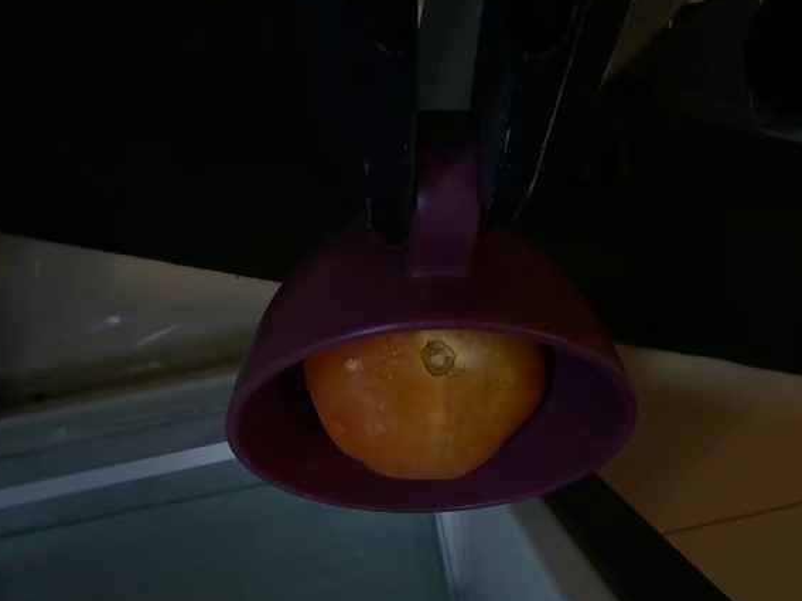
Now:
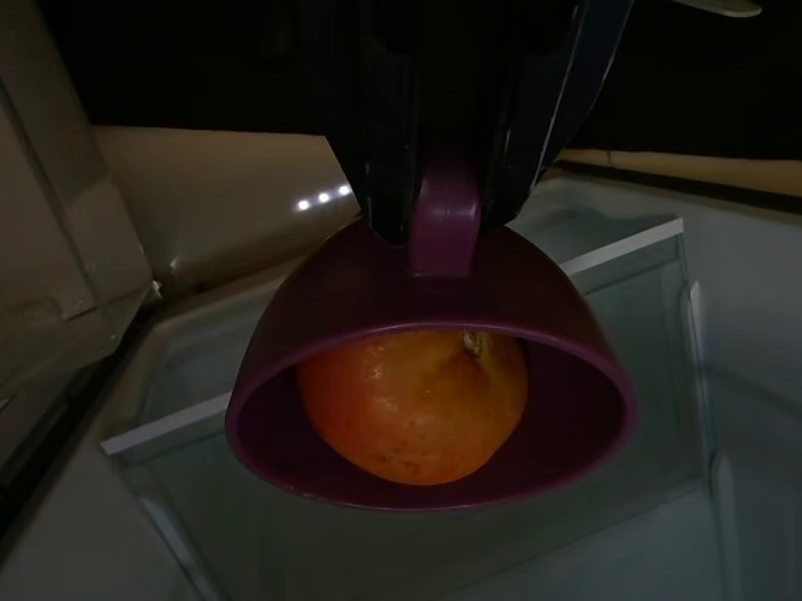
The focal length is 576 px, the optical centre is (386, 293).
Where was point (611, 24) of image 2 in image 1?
on the gripper
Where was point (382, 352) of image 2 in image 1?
moved
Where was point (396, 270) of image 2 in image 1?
on the gripper
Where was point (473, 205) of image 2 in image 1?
on the gripper
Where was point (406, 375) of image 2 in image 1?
moved
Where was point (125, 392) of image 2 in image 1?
hidden
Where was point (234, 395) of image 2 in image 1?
on the gripper
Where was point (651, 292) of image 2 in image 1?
out of view
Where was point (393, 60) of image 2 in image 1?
on the gripper
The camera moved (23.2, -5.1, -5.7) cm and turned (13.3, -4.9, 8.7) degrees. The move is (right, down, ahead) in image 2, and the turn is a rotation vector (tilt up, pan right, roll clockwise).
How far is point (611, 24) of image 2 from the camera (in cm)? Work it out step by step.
In image 1: it moves with the camera, so can't triangulate
Depth by eye ≈ 6.3 cm
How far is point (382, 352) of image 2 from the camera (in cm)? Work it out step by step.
In image 1: it moved, so can't triangulate
Depth by eye ≈ 10.8 cm
